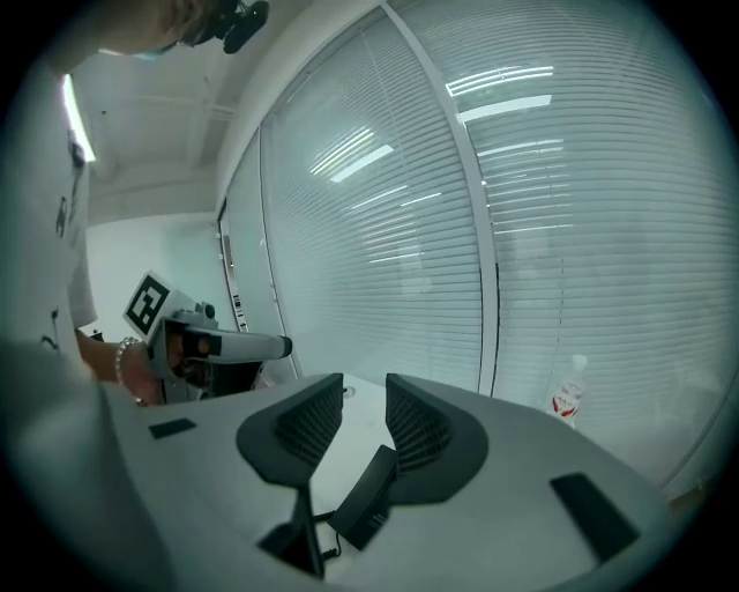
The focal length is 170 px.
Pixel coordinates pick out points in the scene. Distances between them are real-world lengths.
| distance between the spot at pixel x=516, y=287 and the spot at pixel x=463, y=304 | 13.8 cm. |
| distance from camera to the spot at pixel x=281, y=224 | 86.3 cm. |
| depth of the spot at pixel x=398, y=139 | 41.8 cm. |
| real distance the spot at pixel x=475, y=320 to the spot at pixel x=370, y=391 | 43.5 cm. |
